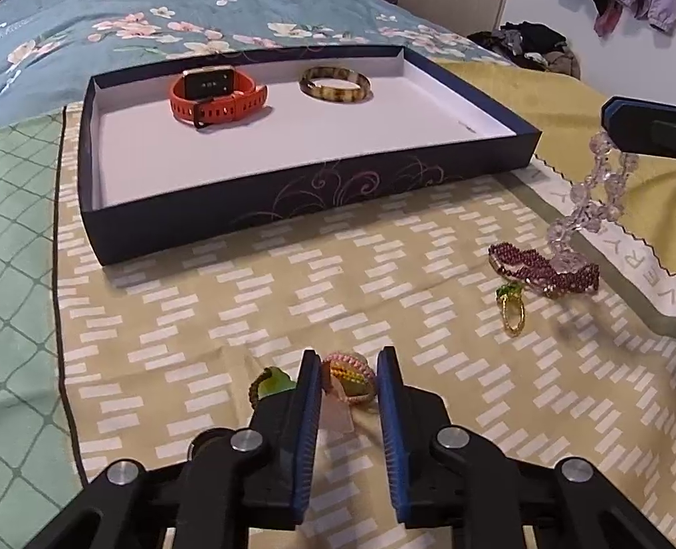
### how far away is the point at (39,179) from the camera in this shot
Close to 207 millimeters.

### how far away is the point at (250,445) from the camera in this shot
Close to 78 millimeters.

### how far away is the point at (462,246) from the camera in this shot
Close to 211 millimeters.

